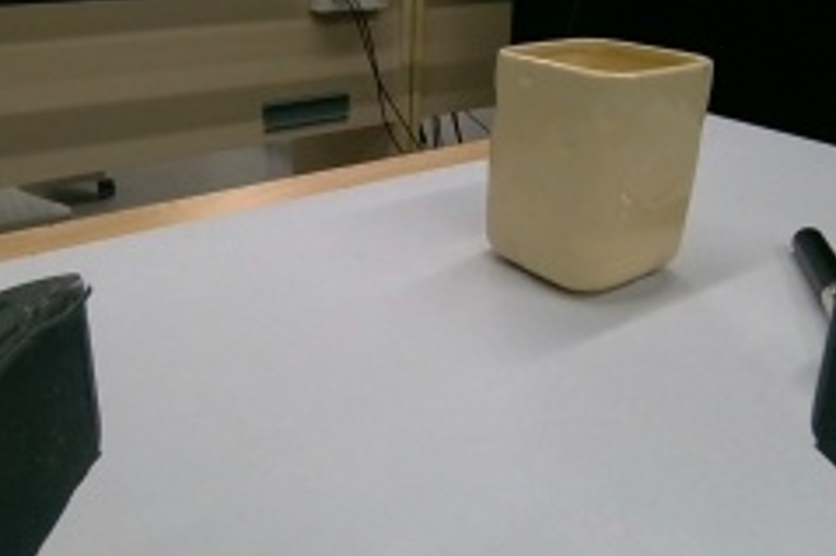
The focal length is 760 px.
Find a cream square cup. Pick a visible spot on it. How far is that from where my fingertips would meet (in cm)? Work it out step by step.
Where the fingertips would meet: at (440, 305), depth ≈ 11.4 cm
Cream square cup: at (603, 99), depth ≈ 32.9 cm
Forward = object depth − fingertip depth = 32.9 − 11.4 = 21.5 cm
Right of the fingertips ≈ 8.9 cm
Down from the fingertips ≈ -7.5 cm
Distance = √(forward² + right² + down²) = √(21.5² + 8.9² + (-7.5)²) = 24.4 cm
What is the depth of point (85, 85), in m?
1.388
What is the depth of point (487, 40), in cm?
180.4
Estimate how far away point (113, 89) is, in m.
1.422
